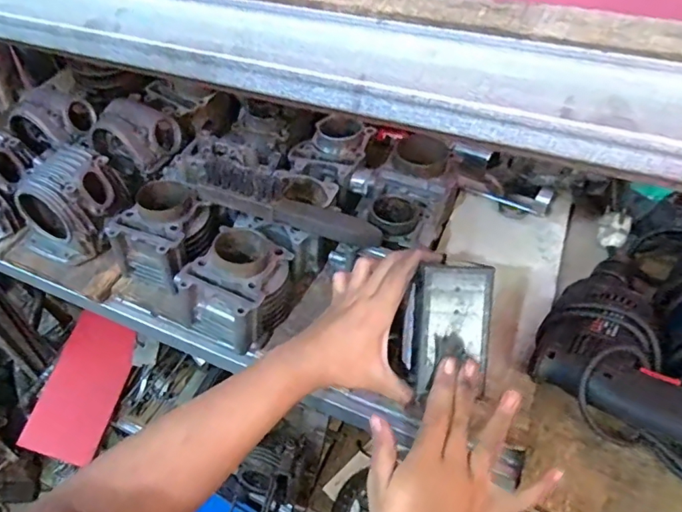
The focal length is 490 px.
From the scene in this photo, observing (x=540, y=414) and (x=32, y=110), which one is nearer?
(x=540, y=414)

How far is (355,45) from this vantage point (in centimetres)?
25.1

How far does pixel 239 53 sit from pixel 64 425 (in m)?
1.133

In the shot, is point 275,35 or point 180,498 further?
point 180,498

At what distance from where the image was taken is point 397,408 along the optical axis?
0.547 metres

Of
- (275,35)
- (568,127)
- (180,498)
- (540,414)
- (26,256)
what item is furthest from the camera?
(26,256)

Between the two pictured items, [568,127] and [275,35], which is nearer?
[568,127]

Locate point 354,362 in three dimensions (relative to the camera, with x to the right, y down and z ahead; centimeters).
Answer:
(1.0, 10.1, 46.1)

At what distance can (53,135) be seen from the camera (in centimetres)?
69.9

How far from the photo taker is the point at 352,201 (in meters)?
0.744

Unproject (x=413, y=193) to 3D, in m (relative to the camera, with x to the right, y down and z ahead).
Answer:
(0.086, -0.077, 0.672)

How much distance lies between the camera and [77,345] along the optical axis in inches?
42.85

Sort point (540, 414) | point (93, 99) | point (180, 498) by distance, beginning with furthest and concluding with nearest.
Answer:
point (93, 99), point (540, 414), point (180, 498)

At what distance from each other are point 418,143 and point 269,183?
211 mm

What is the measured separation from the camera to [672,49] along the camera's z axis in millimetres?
230

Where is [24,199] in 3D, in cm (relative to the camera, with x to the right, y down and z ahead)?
(-40.3, -7.3, 58.2)

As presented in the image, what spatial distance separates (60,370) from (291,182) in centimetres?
79.2

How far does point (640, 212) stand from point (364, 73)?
594 millimetres

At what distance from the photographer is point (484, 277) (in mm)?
445

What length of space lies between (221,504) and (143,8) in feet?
3.139

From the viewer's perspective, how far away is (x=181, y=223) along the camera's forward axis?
1.941 feet

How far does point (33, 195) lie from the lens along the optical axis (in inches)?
22.75

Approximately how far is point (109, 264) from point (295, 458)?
469mm
